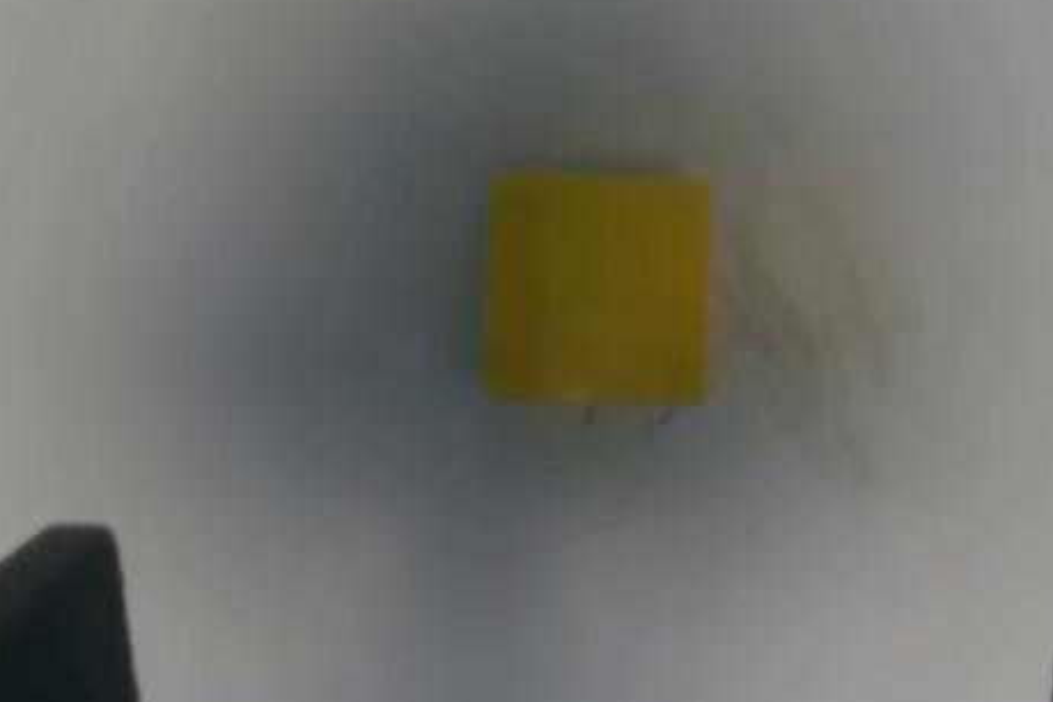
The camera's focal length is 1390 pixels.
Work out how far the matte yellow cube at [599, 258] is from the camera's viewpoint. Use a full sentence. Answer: Looking through the camera, the matte yellow cube at [599, 258] is about 25.2 centimetres away.
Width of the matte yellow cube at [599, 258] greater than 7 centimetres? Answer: no
